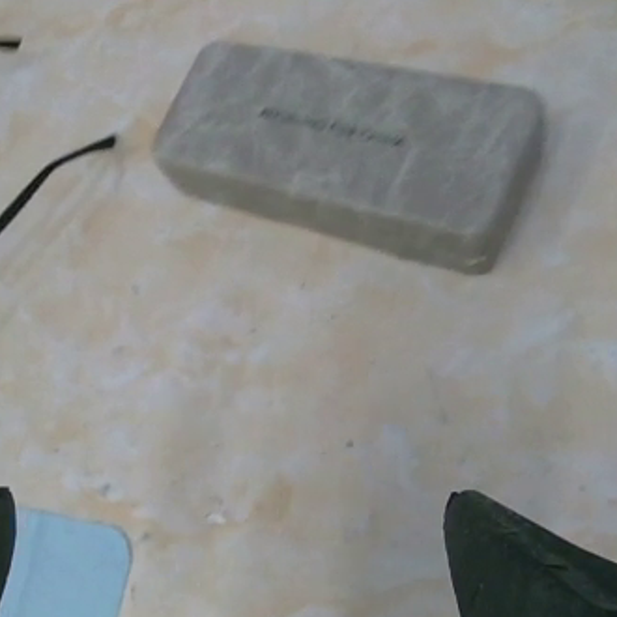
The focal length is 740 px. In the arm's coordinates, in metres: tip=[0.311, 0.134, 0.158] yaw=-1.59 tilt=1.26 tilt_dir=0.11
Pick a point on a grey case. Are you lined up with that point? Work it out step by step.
Grey case: at (401, 161)
Going straight down, the gripper lands at: (371, 581)
Offset right in the picture ~ 0.028 m
Offset up in the picture ~ 0.153 m
Picture right, in the arm's axes = (cos(yaw), sin(yaw)) = (cos(-1.59), sin(-1.59)) = (-0.019, -1.000)
Picture up, in the arm's axes = (-sin(yaw), cos(yaw)) = (1.000, -0.019)
Move = offset right * picture right + offset up * picture up = 0.028 * (-0.019, -1.000) + 0.153 * (1.000, -0.019) = (0.152, -0.031) m
Goal = tip + move = (0.311, 0.134) + (0.152, -0.031) = (0.463, 0.103) m
Distance to move = sqrt(0.152**2 + (-0.031)**2) = 0.155 m
Lined up (within 0.02 m)? 0.155 >= 0.02, so no
